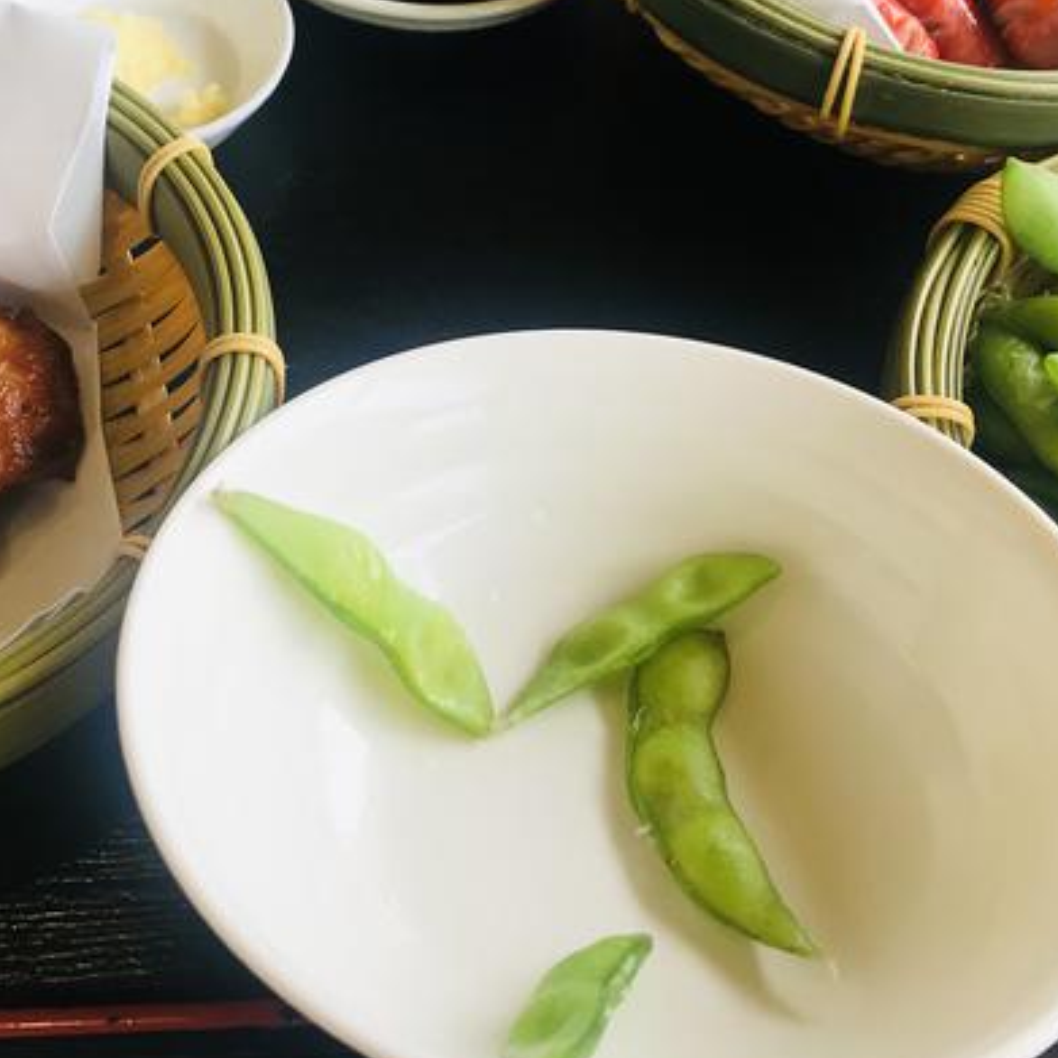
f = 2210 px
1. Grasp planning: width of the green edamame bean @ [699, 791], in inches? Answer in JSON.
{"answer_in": 0.6}
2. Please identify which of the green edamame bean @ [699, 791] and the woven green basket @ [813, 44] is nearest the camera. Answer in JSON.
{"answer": "green edamame bean"}
